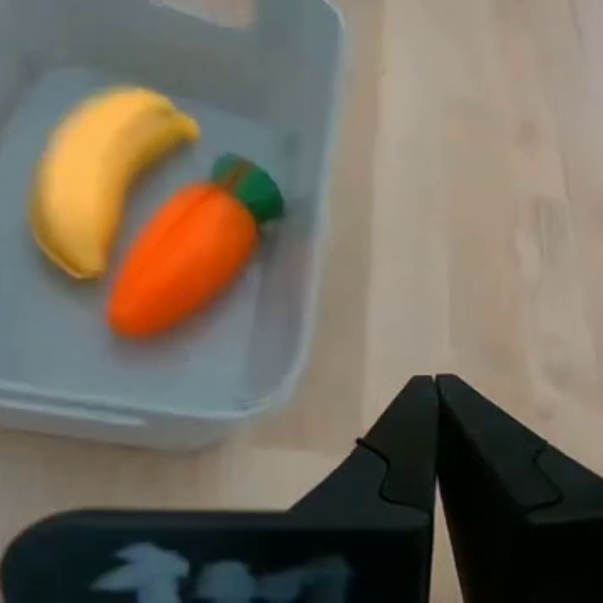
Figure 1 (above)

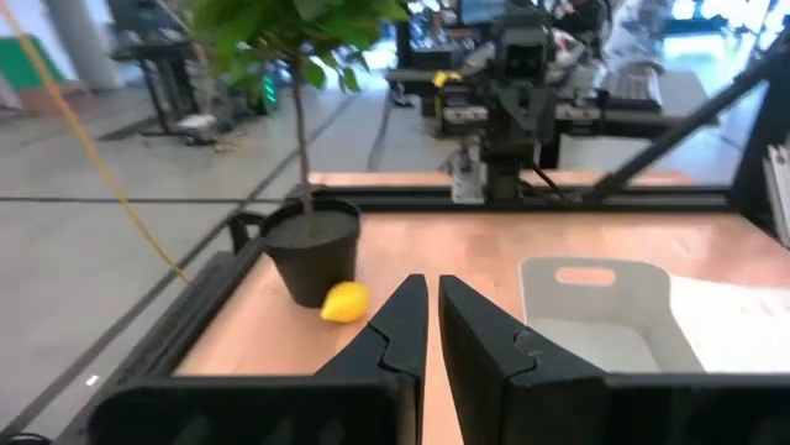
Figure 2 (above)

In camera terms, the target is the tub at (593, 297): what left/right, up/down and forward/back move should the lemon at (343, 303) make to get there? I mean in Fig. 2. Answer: right 26.3cm / up 1.1cm / back 2.8cm
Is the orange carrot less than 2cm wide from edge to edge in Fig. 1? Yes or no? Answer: no
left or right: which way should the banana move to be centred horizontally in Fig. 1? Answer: right
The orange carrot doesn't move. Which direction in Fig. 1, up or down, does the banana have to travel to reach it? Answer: down
